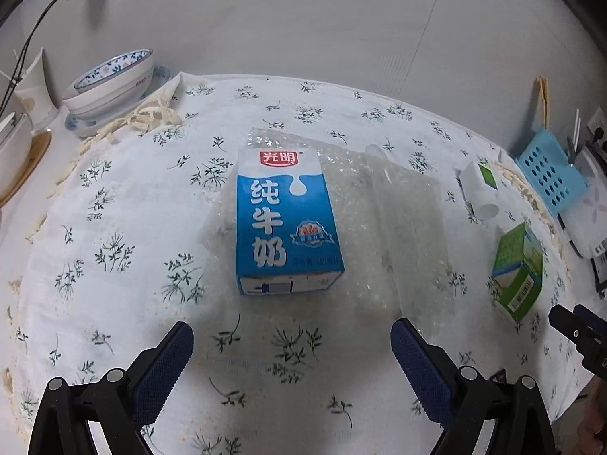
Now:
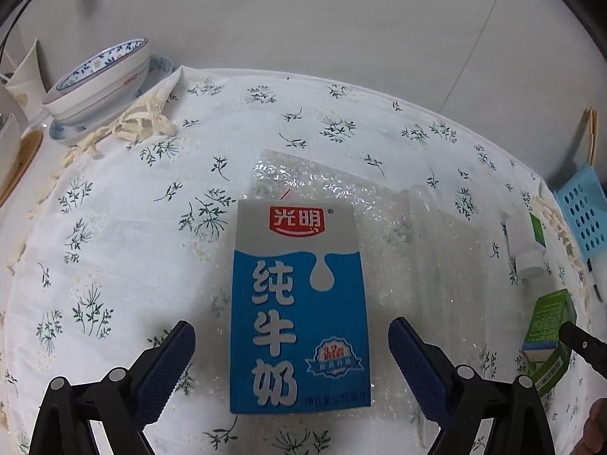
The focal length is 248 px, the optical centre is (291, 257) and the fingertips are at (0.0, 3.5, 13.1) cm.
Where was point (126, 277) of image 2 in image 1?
[146, 221]
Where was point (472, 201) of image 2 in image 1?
[426, 161]
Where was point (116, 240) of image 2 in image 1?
[137, 197]
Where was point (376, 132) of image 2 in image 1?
[340, 115]
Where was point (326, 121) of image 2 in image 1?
[299, 109]
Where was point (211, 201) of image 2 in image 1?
[213, 165]
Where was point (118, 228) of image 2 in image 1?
[138, 189]
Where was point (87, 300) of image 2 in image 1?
[110, 244]
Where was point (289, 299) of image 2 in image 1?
[276, 200]
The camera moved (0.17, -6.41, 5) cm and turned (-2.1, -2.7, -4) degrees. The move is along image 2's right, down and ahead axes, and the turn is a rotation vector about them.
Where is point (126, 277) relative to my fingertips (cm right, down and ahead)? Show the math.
In image 1: (146, 221)
Lens distortion: too large to triangulate
Depth ≈ 15.5 cm
Right of the camera ≈ -12.3 cm
Down from the camera ≈ 1.5 cm
Offset = (right, down, depth) - fingertips = (-12.3, 1.5, 15.5) - (0.0, 3.5, 13.1) = (-12.3, -2.0, 2.4) cm
Is that point where the fingertips would close? no
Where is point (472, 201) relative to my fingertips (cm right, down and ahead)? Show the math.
In image 1: (426, 161)
Lens distortion: too large to triangulate
Depth ≈ 21.8 cm
Right of the camera ≈ 20.4 cm
Down from the camera ≈ -6.2 cm
Offset = (right, down, depth) - fingertips = (20.4, -6.2, 21.8) - (0.0, 3.5, 13.1) = (20.4, -9.7, 8.7) cm
Is that point where the fingertips would close? no
